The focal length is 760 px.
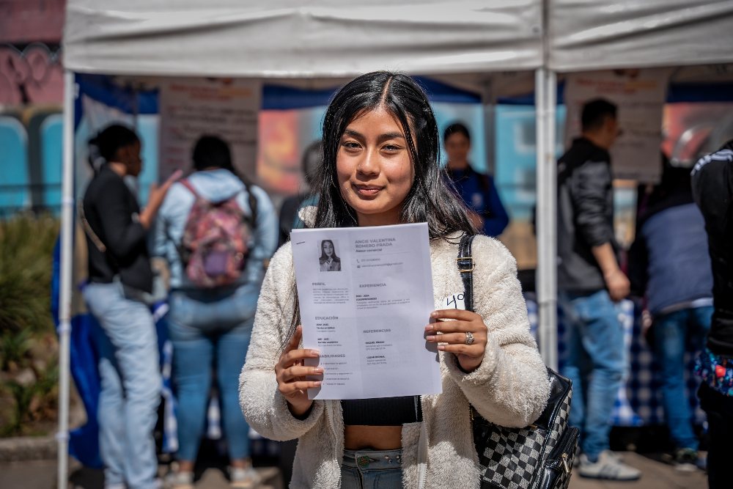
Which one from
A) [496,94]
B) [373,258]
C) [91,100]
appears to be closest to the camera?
[373,258]

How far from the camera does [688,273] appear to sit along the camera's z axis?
475cm

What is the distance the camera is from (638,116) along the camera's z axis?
561 centimetres

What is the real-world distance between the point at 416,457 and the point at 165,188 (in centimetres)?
329

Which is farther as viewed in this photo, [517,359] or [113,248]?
[113,248]

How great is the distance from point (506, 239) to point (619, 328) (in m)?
1.93

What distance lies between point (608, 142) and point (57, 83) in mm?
11179

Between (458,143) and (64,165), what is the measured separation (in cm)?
259

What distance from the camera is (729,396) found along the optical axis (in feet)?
8.40

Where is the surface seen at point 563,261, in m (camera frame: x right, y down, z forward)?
(1.25, 0.11, 4.83)

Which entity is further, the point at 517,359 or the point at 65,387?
the point at 65,387

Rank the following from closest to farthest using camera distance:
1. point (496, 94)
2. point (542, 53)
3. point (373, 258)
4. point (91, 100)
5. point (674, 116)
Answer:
point (373, 258) → point (542, 53) → point (91, 100) → point (496, 94) → point (674, 116)

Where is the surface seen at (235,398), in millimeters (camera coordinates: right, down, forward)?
(-808, 950, 4676)

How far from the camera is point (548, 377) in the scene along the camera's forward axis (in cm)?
179

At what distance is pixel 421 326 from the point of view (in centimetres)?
158

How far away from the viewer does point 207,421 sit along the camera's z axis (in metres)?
5.23

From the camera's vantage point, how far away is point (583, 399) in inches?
193

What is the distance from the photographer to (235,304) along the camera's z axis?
178 inches

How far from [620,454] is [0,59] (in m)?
12.5

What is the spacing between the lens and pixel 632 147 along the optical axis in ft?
18.4

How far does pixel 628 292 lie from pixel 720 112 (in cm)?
587

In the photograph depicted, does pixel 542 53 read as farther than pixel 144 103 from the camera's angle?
No

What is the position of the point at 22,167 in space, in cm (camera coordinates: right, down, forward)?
(-607, -136, 1336)
